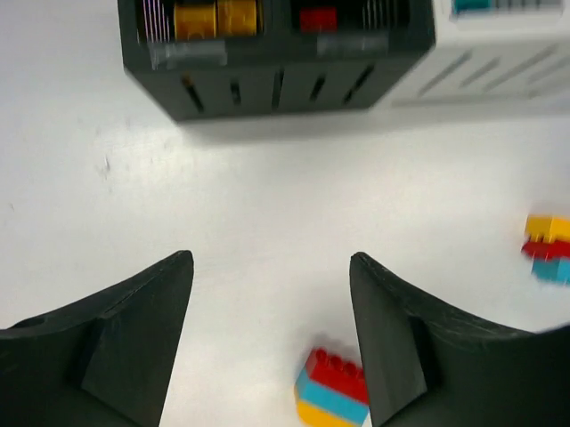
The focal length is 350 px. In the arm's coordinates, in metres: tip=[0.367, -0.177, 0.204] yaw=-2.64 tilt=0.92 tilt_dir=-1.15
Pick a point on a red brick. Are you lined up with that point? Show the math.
Red brick: pixel (318, 18)
Where the gripper would land if lowered vertically: (256, 243)
Offset right in the image: about 0.050 m
Offset up in the image: about 0.197 m
Image right, in the arm's axes = (cos(yaw), sin(yaw)) = (cos(-2.64), sin(-2.64)) = (-0.877, -0.481)
Image up, in the arm's axes = (-sin(yaw), cos(yaw)) = (0.481, -0.877)
Move = offset right * image right + offset up * image up = 0.050 * (-0.877, -0.481) + 0.197 * (0.481, -0.877) = (0.051, -0.197) m
Goal = tip + move = (0.367, -0.177) + (0.051, -0.197) = (0.418, -0.374) m
Distance to move = sqrt(0.051^2 + (-0.197)^2) = 0.203 m
Lined up (within 0.02 m)? 0.203 >= 0.02, so no
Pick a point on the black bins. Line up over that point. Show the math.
Black bins: pixel (277, 62)
Where the gripper would land if lowered vertically: (256, 243)
Offset right in the image: about 0.008 m
Offset up in the image: about 0.114 m
Image right, in the arm's axes = (cos(yaw), sin(yaw)) = (cos(-2.64), sin(-2.64)) = (-0.877, -0.481)
Image up, in the arm's axes = (-sin(yaw), cos(yaw)) = (0.481, -0.877)
Move = offset right * image right + offset up * image up = 0.008 * (-0.877, -0.481) + 0.114 * (0.481, -0.877) = (0.048, -0.104) m
Goal = tip + move = (0.367, -0.177) + (0.048, -0.104) = (0.415, -0.281) m
Distance to move = sqrt(0.048^2 + (-0.104)^2) = 0.115 m
Lined up to begin with (within 0.02 m)? 0.115 >= 0.02, so no
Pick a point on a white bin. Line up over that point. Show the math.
White bin: pixel (499, 45)
Where the gripper would land if lowered vertically: (256, 243)
Offset right in the image: about 0.152 m
Offset up in the image: about 0.133 m
Image right, in the arm's axes = (cos(yaw), sin(yaw)) = (cos(-2.64), sin(-2.64)) = (-0.877, -0.481)
Image up, in the arm's axes = (-sin(yaw), cos(yaw)) = (0.481, -0.877)
Move = offset right * image right + offset up * image up = 0.152 * (-0.877, -0.481) + 0.133 * (0.481, -0.877) = (-0.069, -0.190) m
Goal = tip + move = (0.367, -0.177) + (-0.069, -0.190) = (0.298, -0.367) m
Distance to move = sqrt((-0.069)^2 + (-0.190)^2) = 0.202 m
Lined up to begin with (within 0.02 m)? 0.202 >= 0.02, so no
